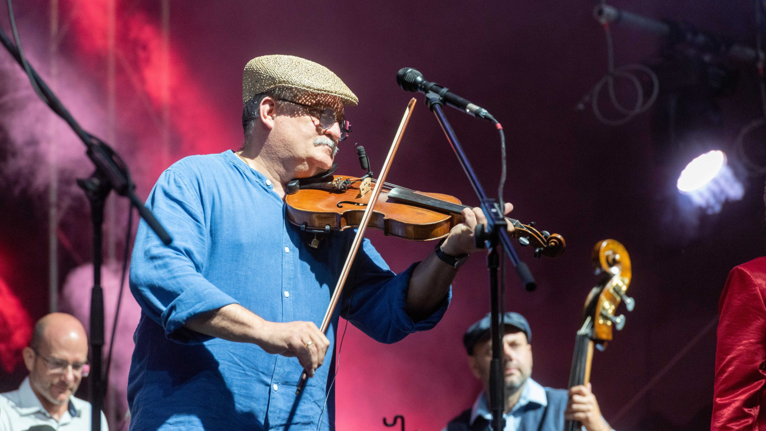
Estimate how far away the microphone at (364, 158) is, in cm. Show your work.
Opposite edges: (359, 145), (367, 171)
Actual size across the line of sight ≈ 6.4 cm
Size in the image = √((367 − 359)² + (171 − 145)²) = 27 px
Focal length ≈ 2040 px
Distance = focal length × actual size ÷ size in the image = 2040 × 6.4 ÷ 27 = 483.6 cm
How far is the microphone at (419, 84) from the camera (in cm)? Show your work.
Opposite edges: (396, 79), (492, 115)
Actual size across the line of sight ≈ 21.5 cm
Size in the image = √((492 − 396)² + (115 − 79)²) = 103 px
Distance = focal length × actual size ÷ size in the image = 2040 × 21.5 ÷ 103 = 425.8 cm
